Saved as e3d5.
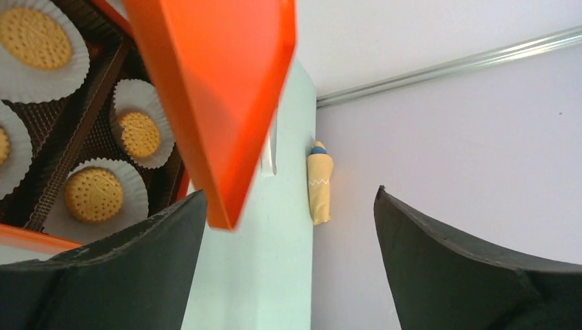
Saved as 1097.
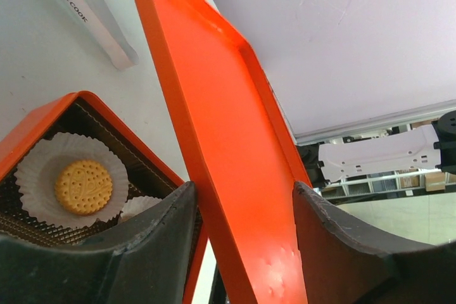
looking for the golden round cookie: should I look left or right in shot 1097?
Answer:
left
